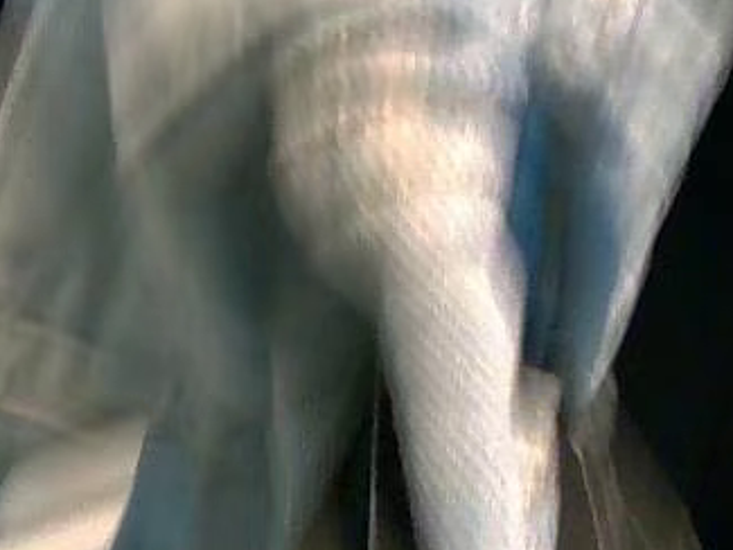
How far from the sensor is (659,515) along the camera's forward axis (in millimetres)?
68

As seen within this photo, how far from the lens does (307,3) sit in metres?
0.08

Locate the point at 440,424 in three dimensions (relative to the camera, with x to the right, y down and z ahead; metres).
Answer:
(0.006, 0.011, 0.069)

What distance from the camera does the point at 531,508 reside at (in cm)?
7.0

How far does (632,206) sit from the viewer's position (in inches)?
3.04

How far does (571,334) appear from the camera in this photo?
0.235 feet

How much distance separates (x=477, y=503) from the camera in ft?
0.22

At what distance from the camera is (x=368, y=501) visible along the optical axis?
0.221 ft

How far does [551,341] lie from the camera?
0.07 meters

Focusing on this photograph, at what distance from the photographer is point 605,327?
7.3 centimetres
